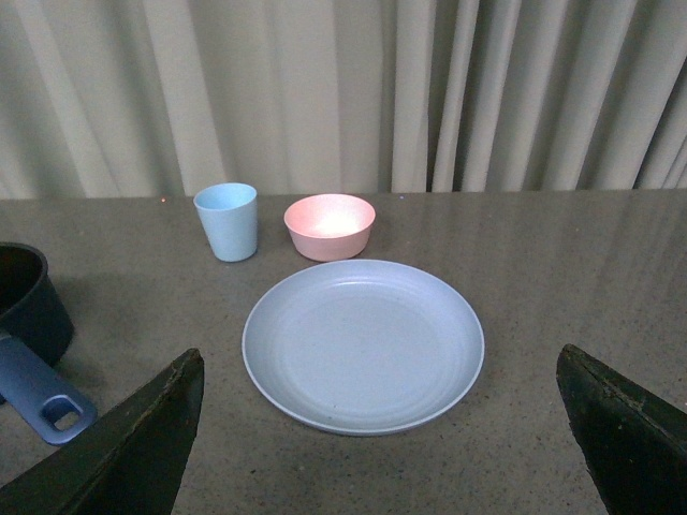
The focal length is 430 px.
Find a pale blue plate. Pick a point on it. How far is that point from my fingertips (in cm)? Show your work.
Where the fingertips would meet: pixel (377, 358), depth: about 10.0 cm
Pale blue plate: pixel (363, 343), depth: about 41.9 cm
Ahead = object depth - fingertip depth = 41.9 - 10.0 = 31.9 cm
Right of the fingertips: about 1.1 cm
Down from the fingertips: about 5.7 cm
Straight-line distance = sqrt(ahead^2 + right^2 + down^2) = sqrt(31.9^2 + 1.1^2 + 5.7^2) = 32.4 cm
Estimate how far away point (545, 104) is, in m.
0.66
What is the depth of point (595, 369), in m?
0.09
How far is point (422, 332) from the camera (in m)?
0.43
